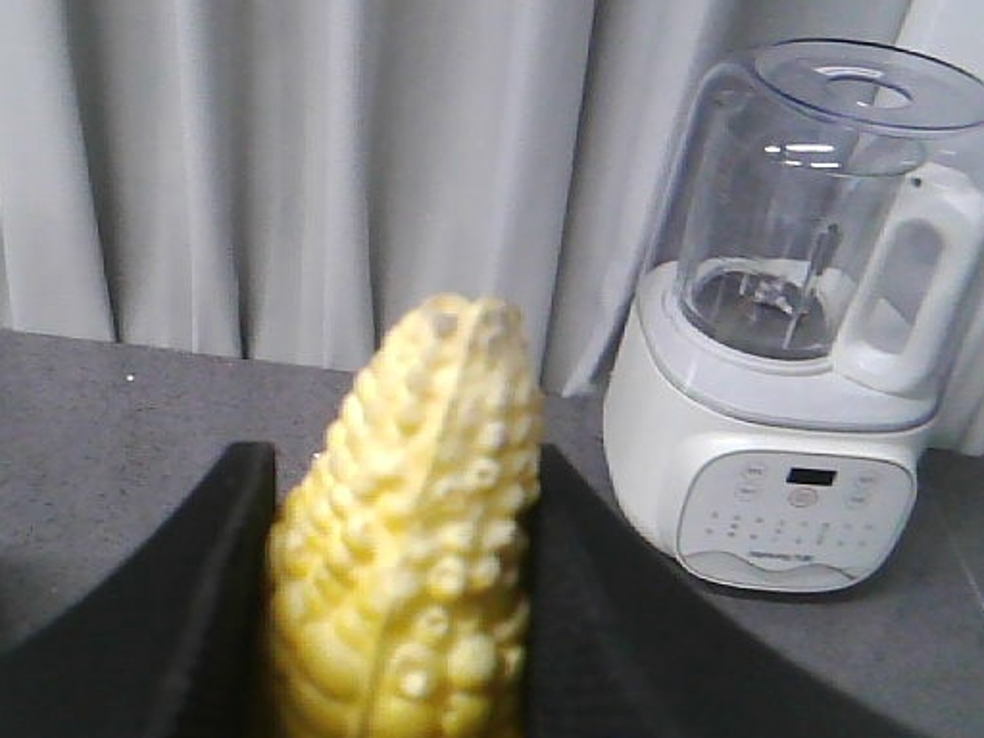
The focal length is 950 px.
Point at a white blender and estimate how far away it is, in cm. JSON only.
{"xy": [833, 223], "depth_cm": 58.9}
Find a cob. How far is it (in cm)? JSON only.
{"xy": [398, 604], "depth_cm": 8.0}
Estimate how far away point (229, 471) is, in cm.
10.1
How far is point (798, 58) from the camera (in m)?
0.617
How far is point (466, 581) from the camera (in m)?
0.083
